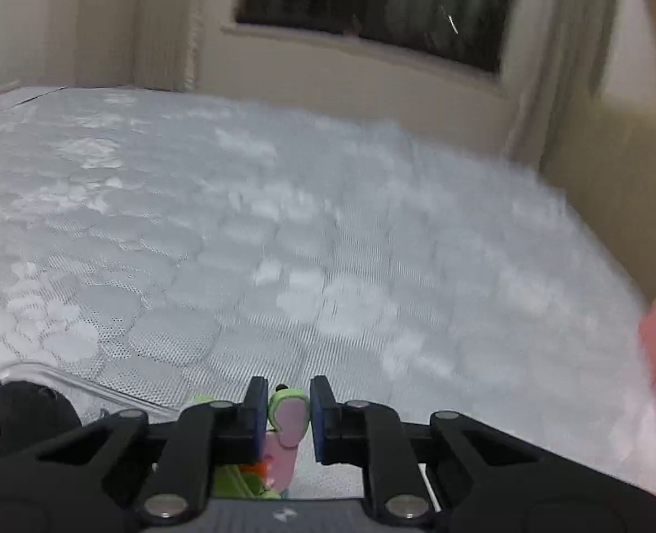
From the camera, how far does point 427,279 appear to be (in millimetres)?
467

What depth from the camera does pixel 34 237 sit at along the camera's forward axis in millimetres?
387

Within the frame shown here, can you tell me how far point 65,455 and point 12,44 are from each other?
1.77 meters

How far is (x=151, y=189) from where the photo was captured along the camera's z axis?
0.54 m

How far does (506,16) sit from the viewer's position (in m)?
1.67

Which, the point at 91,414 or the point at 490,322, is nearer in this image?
the point at 91,414

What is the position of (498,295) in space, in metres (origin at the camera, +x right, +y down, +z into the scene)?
(0.208, 0.033, 0.469)

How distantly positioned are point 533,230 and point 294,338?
0.57 m

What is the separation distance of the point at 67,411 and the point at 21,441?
1.38 inches

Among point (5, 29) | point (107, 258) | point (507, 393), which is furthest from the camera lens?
point (5, 29)

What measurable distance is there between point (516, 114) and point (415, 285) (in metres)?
1.76

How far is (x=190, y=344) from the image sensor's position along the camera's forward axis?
30.9 centimetres

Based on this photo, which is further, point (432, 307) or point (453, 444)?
point (432, 307)

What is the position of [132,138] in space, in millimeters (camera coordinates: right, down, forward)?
(-383, -261, 728)

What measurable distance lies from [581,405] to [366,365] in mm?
227

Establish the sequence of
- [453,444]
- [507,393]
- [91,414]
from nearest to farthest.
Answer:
[453,444] → [91,414] → [507,393]

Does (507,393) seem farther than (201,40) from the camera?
No

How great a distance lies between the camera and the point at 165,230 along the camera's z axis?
45.0cm

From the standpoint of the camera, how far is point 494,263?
54.3cm

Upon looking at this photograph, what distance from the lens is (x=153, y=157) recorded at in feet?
2.13

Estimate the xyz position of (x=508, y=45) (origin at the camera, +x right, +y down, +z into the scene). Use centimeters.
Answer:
(91.6, -109.5, 168.0)

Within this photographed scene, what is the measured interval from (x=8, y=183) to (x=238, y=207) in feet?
1.26

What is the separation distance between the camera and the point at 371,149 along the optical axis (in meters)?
0.91
